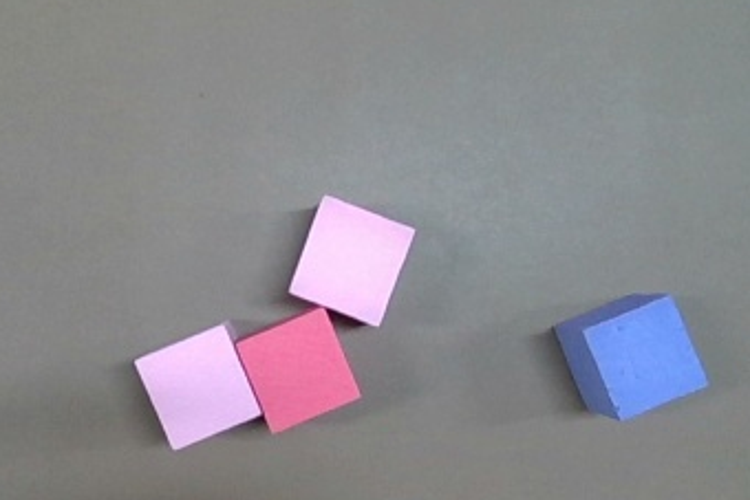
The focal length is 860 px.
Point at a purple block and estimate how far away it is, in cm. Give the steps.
Position in the image: (631, 360)
Edges: (574, 378), (686, 333)
Apparent size = √((686 - 574)² + (378 - 333)²) = 121 px
Actual size ≈ 7.4 cm
Depth = focal length × actual size / apparent size = 860 × 7.4 / 121 = 52.6 cm
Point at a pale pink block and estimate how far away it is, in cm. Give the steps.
Position in the image: (197, 382)
Edges: (180, 343), (217, 433)
Apparent size = √((217 - 180)² + (433 - 343)²) = 97 px
Actual size ≈ 5.9 cm
Depth = focal length × actual size / apparent size = 860 × 5.9 / 97 = 52.3 cm
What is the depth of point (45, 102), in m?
0.562
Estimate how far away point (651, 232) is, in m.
0.567
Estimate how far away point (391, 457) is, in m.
0.581
